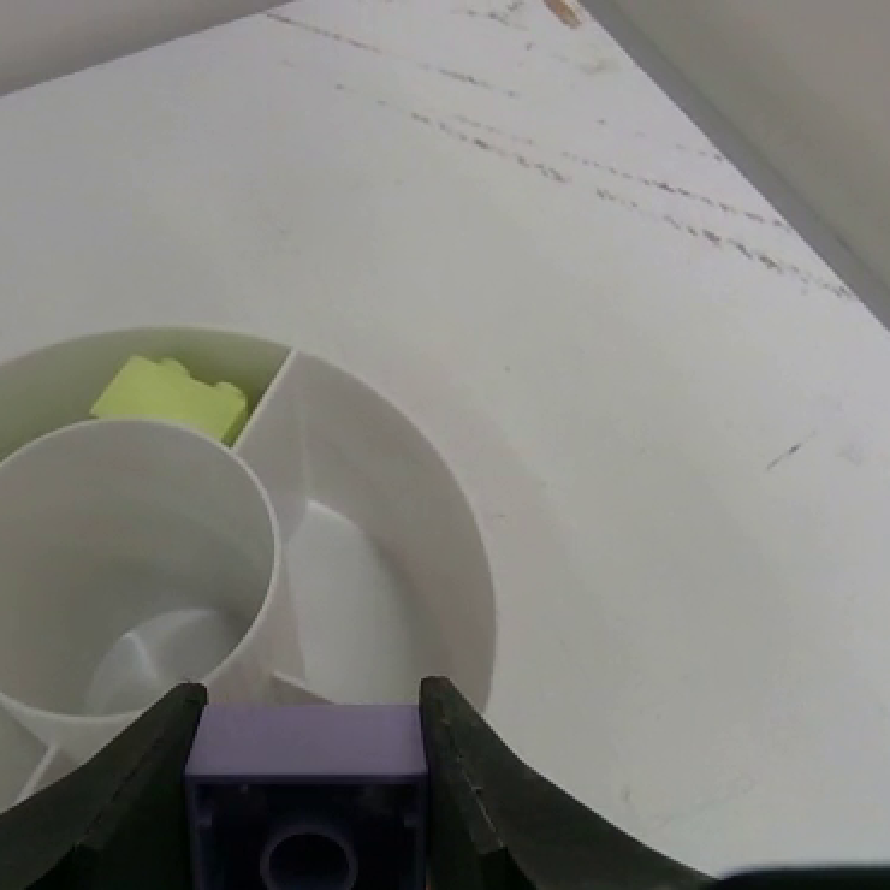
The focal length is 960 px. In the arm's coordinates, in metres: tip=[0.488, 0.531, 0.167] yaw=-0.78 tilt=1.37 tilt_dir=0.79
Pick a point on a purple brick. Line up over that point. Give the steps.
Purple brick: at (309, 799)
Going straight down, the gripper lands at: (317, 870)
Offset right in the image ≈ 0.000 m
Offset up in the image ≈ -0.021 m, after correcting for the viewing angle (in raw pixels, the point is above the landing spot)
Image right, in the arm's axes = (cos(yaw), sin(yaw)) = (cos(-0.78), sin(-0.78)) = (0.711, -0.703)
Image up, in the arm's axes = (-sin(yaw), cos(yaw)) = (0.703, 0.711)
Move = offset right * image right + offset up * image up = 0.000 * (0.711, -0.703) + (-0.021) * (0.703, 0.711) = (-0.015, -0.015) m
Target = tip + move = (0.488, 0.531) + (-0.015, -0.015) = (0.473, 0.516) m
Length of the move = sqrt((-0.015)^2 + (-0.015)^2) = 0.021 m
Lined up before the move (within 0.02 m)? 0.021 >= 0.02, so no
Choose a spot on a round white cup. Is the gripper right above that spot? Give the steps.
Round white cup: at (111, 571)
Going straight down, the gripper lands at: (317, 870)
Offset right in the image ≈ -0.049 m
Offset up in the image ≈ 0.055 m
Image right, in the arm's axes = (cos(yaw), sin(yaw)) = (cos(-0.78), sin(-0.78)) = (0.711, -0.703)
Image up, in the arm's axes = (-sin(yaw), cos(yaw)) = (0.703, 0.711)
Move = offset right * image right + offset up * image up = -0.049 * (0.711, -0.703) + 0.055 * (0.703, 0.711) = (0.004, 0.074) m
Target = tip + move = (0.488, 0.531) + (0.004, 0.074) = (0.492, 0.605) m
Length of the move = sqrt(0.004^2 + 0.074^2) = 0.074 m
Lined up (within 0.02 m)? 0.074 >= 0.02, so no
